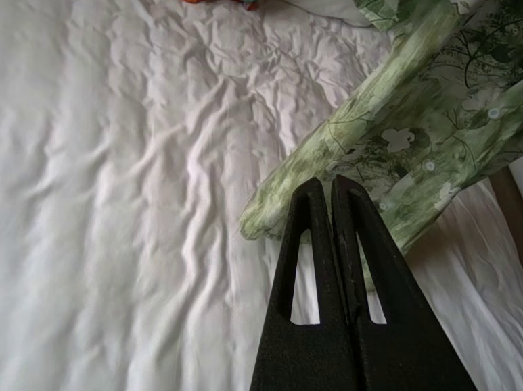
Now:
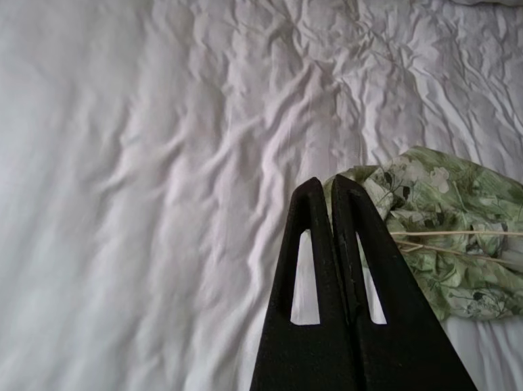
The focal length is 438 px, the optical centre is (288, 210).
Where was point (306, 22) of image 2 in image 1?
[217, 44]
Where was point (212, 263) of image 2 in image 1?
[146, 256]
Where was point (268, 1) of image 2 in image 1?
[180, 26]
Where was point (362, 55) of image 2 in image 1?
[272, 70]
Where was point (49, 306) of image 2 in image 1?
out of view
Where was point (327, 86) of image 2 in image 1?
[243, 96]
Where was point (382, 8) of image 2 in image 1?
[286, 30]
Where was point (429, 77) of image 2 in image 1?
[335, 86]
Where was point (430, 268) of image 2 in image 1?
hidden
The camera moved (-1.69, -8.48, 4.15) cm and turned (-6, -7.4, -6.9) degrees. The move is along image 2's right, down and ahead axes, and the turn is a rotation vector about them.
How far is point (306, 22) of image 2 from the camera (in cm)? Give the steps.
Same point in image 1: (217, 44)
Lens distortion: small
With the camera's turn undone = (217, 44) rotated by (6, 7.4, 6.9) degrees = (296, -13)
Disparity in y = -13 - 22 = -35 px
Pixels from centre = -13 - 210 = -223 px
Depth = (focal length × move down - pixels from centre × move ahead) / disparity = (438 × (-8.48) - (-223) × 4.15) / (-35) = (-3714.24 - (-925.45)) / (-35) = -2788.79 / (-35) = 79.7 cm
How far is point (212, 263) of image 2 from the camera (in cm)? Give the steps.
Same point in image 1: (146, 256)
Lens distortion: small
With the camera's turn undone = (146, 256) rotated by (6, 7.4, 6.9) degrees = (205, 196)
Disparity in y = 196 - 263 = -67 px
Pixels from centre = 196 - 210 = -14 px
Depth = (focal length × move down - pixels from centre × move ahead) / disparity = (438 × (-8.48) - (-14) × 4.15) / (-67) = (-3714.24 - (-58.1)) / (-67) = -3656.14 / (-67) = 54.6 cm
